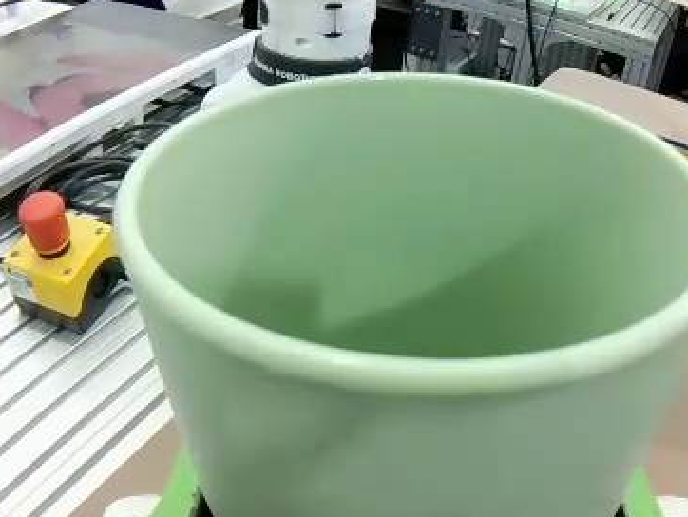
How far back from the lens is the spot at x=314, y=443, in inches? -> It's roughly 2.6 in from the lens.
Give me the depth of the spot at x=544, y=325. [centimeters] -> Close to 12.2 cm.
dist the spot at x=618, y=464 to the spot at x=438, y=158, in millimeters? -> The distance is about 65 mm.
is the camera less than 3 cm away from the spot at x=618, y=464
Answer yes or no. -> No.
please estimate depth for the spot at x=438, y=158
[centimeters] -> Maybe 12.0 cm.
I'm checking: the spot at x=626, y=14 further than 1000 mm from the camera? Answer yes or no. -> Yes.
